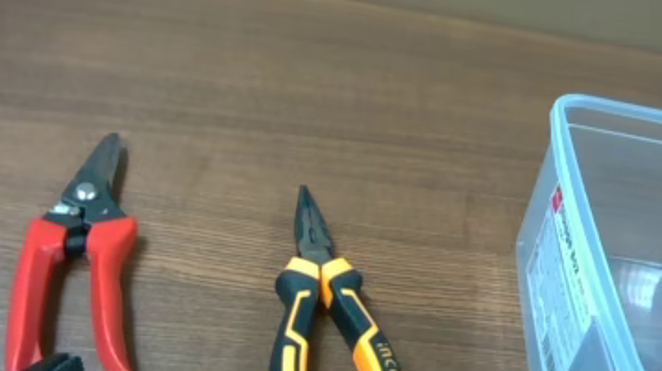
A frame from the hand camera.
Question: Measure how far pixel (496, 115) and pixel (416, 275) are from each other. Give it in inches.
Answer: It's about 7.6in.

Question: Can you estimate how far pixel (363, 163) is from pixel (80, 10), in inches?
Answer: Estimated: 11.0in.

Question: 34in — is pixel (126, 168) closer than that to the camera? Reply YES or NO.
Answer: YES

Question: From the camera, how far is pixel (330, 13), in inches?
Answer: 22.0in.

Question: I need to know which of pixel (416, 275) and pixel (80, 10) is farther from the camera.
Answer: The farther one is pixel (80, 10).

